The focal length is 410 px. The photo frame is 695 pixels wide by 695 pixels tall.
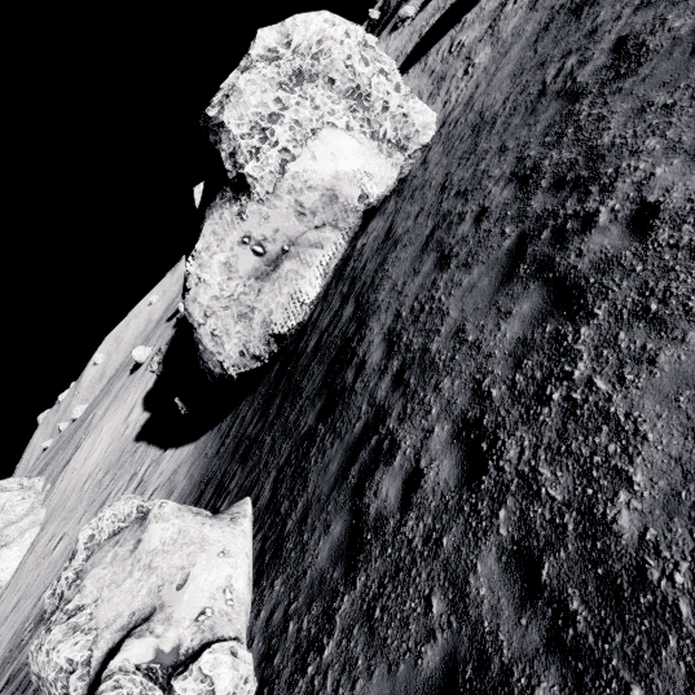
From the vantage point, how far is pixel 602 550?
10.0ft

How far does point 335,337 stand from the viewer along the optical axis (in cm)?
1234

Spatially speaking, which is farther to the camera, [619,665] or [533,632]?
[533,632]

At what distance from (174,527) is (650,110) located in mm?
9966

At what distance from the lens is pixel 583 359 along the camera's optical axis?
13.8ft

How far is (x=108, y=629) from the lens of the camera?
638 centimetres

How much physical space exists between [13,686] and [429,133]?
32128mm

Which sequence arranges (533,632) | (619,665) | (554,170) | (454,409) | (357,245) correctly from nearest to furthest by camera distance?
(619,665)
(533,632)
(454,409)
(554,170)
(357,245)

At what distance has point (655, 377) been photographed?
3458 millimetres

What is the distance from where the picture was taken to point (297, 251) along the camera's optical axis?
15.1m

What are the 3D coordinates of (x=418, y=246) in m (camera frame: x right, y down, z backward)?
(1.85, -2.66, -10.64)

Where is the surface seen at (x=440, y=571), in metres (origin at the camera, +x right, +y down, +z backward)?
(0.91, 2.16, -4.18)

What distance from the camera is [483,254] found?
292 inches

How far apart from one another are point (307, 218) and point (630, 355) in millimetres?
12428

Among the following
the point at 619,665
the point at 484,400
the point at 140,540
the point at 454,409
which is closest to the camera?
the point at 619,665

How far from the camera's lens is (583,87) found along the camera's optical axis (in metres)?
8.00

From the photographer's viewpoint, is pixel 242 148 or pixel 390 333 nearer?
pixel 390 333

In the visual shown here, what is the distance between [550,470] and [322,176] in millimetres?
12376

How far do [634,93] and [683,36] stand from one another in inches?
39.8

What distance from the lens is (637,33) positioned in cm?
745

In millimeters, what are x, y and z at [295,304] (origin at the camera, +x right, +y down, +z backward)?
(-1878, -1606, -14919)

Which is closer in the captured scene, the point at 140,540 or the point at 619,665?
the point at 619,665

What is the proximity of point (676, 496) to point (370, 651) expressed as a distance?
10.5 ft
